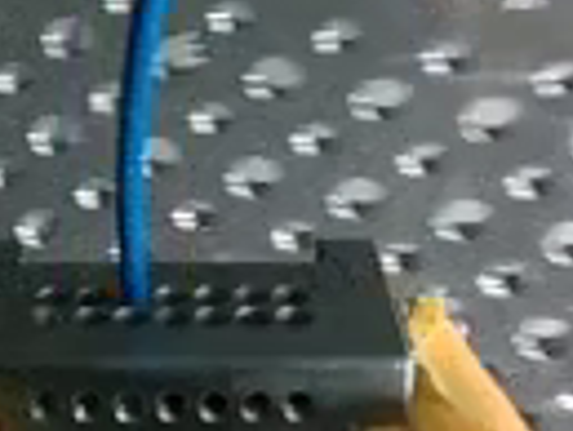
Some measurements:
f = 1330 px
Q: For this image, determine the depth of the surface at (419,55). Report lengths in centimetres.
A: about 24.5 centimetres
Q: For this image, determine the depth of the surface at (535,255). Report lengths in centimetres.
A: about 25.6 centimetres
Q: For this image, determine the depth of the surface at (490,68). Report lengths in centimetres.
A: about 24.4 centimetres
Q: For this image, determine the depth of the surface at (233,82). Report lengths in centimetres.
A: about 25.0 centimetres
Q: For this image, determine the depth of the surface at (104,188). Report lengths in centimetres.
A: about 26.0 centimetres
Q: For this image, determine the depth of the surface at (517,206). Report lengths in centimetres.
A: about 25.3 centimetres
